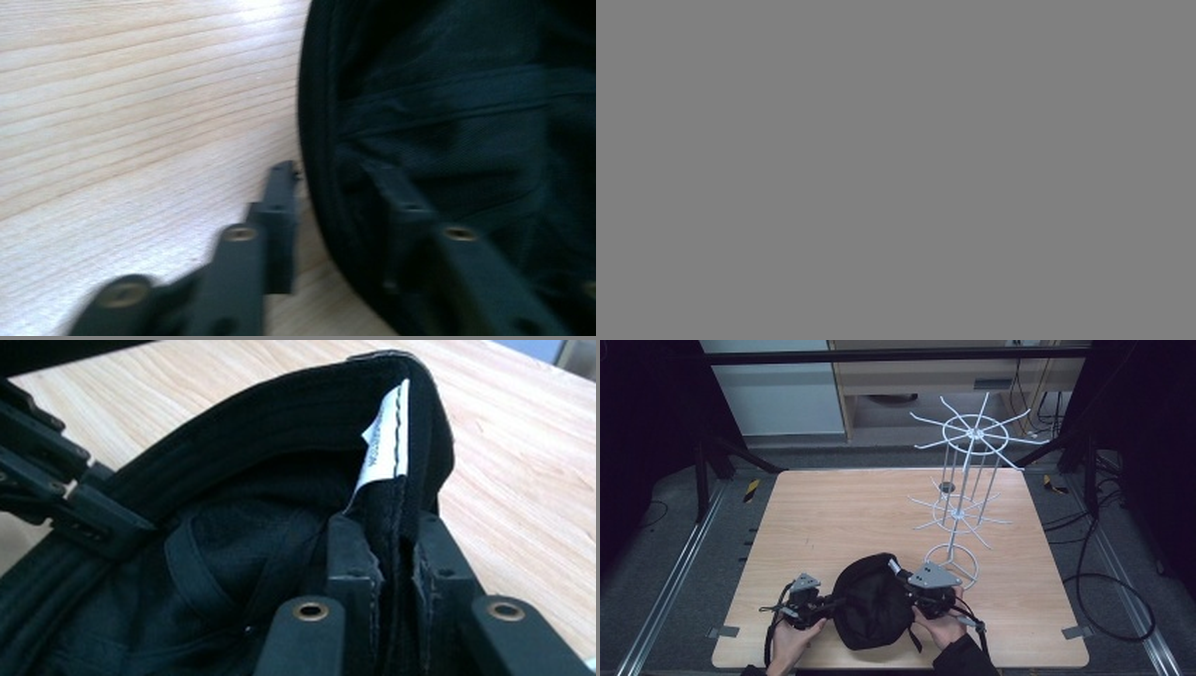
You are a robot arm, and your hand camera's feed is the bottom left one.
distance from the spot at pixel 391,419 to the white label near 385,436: 0.3 inches
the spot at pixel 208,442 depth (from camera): 7.0 inches
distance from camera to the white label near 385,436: 4.3 inches
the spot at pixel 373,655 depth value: 3.2 inches
